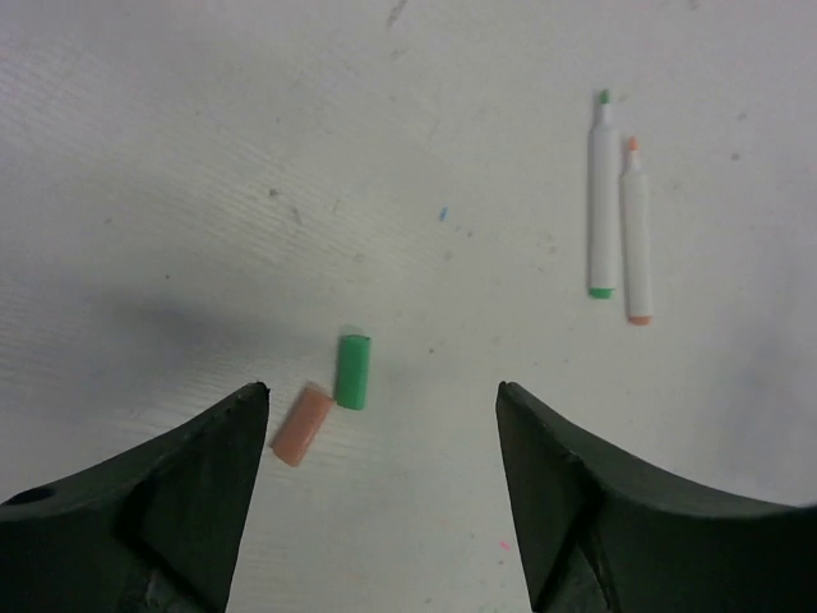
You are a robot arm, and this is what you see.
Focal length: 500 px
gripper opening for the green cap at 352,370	1.3 cm
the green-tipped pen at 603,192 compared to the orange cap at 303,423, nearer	the orange cap
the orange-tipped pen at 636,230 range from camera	28.9 cm
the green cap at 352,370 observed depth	20.9 cm
